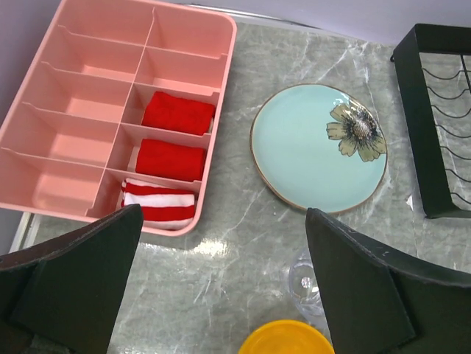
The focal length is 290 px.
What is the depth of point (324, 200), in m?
0.39
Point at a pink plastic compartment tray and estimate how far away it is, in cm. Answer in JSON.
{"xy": [44, 133], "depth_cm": 37.5}
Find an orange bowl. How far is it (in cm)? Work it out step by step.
Location: (283, 338)
Endpoints: (248, 336), (324, 336)
Apparent size = 324 - 248 = 76 px
Real size ≈ 8.0 cm
Distance = focal length × real size / apparent size = 290 × 8.0 / 76 = 30.5 cm
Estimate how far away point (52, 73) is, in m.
0.37
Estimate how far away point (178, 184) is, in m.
0.34
